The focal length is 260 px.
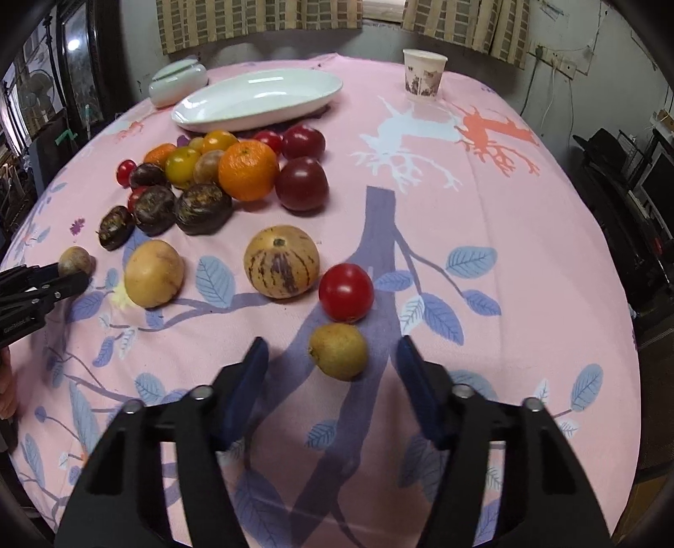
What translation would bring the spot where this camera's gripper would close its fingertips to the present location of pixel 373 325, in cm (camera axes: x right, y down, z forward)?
(2.1, -0.8, 1.4)

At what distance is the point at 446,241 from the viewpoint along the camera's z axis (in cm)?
17.4

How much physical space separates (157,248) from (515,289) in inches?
9.48

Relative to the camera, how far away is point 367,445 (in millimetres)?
106

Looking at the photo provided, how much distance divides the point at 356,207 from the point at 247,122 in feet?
0.55

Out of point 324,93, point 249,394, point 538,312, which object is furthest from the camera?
point 324,93

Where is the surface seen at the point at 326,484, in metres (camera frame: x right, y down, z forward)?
(-0.004, 0.100, 0.095)

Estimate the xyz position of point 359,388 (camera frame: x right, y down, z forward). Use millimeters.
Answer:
(13, 57, 123)

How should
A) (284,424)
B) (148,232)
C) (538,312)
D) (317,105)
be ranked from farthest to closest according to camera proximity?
(317,105)
(148,232)
(538,312)
(284,424)

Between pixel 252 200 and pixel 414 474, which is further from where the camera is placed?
pixel 252 200

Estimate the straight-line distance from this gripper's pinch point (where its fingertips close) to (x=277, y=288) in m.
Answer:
0.04

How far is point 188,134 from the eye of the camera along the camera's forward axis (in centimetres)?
26.7

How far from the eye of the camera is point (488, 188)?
0.670ft

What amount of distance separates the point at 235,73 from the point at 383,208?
0.56m

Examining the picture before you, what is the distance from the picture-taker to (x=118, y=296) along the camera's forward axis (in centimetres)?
14.6

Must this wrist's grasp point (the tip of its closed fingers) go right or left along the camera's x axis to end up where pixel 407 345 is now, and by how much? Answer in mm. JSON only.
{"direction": "right", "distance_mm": 31}

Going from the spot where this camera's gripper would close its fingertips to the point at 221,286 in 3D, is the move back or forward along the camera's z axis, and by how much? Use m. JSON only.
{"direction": "forward", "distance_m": 0.026}

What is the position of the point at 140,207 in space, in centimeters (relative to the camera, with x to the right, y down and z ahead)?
(-16.1, -5.7, 16.7)

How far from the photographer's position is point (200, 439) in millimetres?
53

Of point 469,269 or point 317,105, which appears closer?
point 469,269

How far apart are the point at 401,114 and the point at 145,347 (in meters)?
0.37

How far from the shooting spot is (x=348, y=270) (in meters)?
0.13

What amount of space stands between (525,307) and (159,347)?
0.790ft

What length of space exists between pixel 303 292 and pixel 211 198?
0.10 meters

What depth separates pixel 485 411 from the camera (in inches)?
2.47

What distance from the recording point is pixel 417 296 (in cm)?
15.2

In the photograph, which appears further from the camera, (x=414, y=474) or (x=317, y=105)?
(x=317, y=105)
